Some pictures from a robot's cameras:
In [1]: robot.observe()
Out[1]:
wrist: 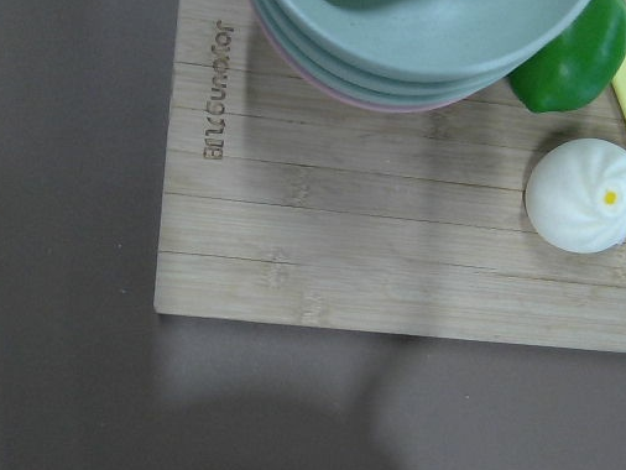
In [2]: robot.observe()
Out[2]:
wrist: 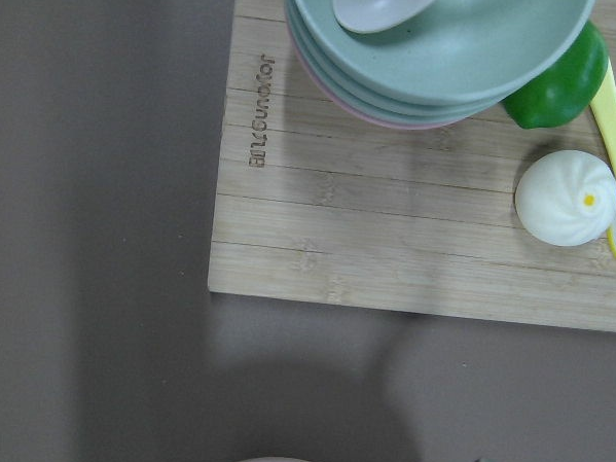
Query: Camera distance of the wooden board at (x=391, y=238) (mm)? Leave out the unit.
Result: 312
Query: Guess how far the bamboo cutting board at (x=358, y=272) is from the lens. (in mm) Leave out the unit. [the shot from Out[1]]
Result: 311
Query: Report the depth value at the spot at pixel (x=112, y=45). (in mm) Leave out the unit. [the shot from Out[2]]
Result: 312
